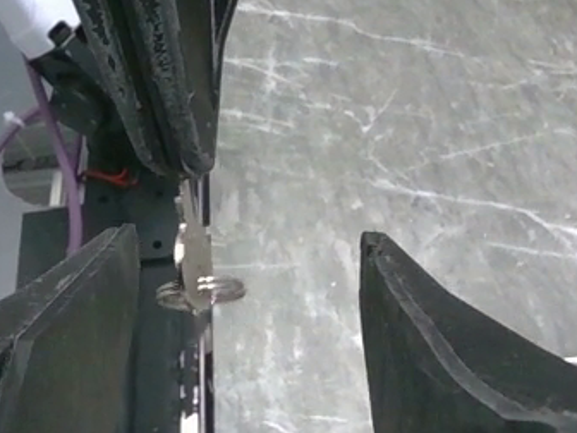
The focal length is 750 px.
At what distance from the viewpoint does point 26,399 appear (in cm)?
8.3

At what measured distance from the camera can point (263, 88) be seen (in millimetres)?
579

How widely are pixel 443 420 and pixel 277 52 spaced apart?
545 millimetres

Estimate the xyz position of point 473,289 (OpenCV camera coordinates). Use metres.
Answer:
(0.119, 0.046, 0.491)

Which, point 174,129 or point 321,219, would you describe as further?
point 321,219

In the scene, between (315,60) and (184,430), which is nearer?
(184,430)

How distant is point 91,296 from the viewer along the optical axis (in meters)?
0.111

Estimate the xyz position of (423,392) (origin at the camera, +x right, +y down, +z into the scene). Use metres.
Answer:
(0.015, 0.019, 0.083)

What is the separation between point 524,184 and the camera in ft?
1.716

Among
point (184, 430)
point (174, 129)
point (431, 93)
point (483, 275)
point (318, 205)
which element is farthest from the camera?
point (431, 93)

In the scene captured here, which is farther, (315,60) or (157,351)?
(315,60)

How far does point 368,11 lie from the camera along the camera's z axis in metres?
0.608

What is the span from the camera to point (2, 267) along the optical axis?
0.518 meters

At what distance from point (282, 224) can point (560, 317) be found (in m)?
0.190

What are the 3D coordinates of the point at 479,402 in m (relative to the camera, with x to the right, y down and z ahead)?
(0.017, 0.017, 0.068)

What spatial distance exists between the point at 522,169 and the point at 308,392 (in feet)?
0.712

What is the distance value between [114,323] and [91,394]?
1.6cm

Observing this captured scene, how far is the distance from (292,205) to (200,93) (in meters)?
0.390

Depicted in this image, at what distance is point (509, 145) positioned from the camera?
539mm

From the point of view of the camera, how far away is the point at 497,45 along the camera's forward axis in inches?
22.88

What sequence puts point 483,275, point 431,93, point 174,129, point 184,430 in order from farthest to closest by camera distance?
point 431,93, point 483,275, point 184,430, point 174,129

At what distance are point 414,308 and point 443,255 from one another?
0.411m

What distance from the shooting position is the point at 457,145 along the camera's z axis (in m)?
0.542
